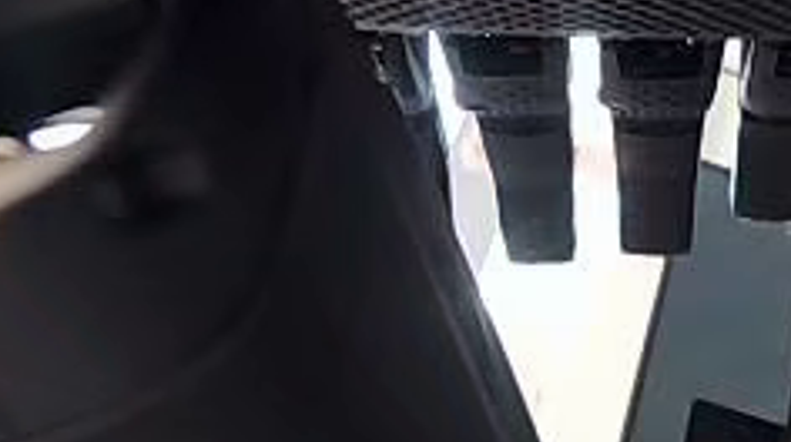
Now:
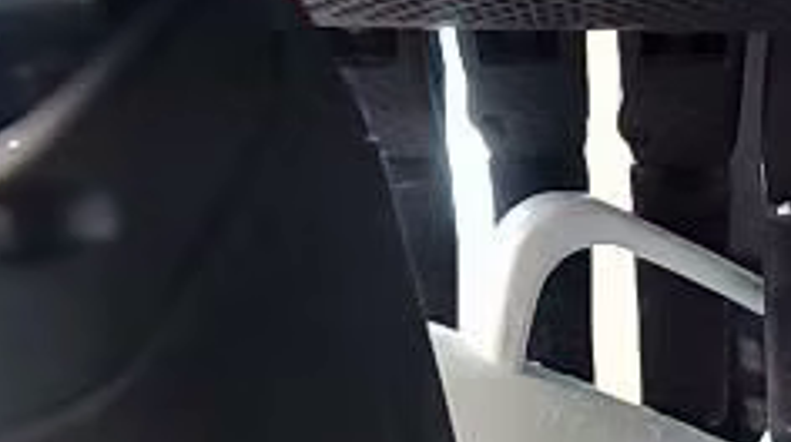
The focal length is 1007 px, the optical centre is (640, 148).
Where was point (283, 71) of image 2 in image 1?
on the gripper
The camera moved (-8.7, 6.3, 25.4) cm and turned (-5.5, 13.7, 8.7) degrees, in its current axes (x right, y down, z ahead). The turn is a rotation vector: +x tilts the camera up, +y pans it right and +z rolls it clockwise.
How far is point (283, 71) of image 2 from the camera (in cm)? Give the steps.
Match in image 1: it moves with the camera, so can't triangulate
Depth ~ 5.7 cm
